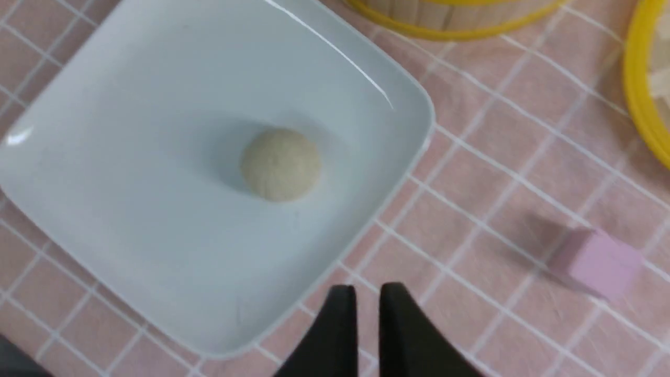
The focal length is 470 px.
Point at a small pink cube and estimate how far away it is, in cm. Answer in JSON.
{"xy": [596, 263], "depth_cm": 28.6}
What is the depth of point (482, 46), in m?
0.339
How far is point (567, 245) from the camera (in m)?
0.315
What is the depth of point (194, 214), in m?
0.344
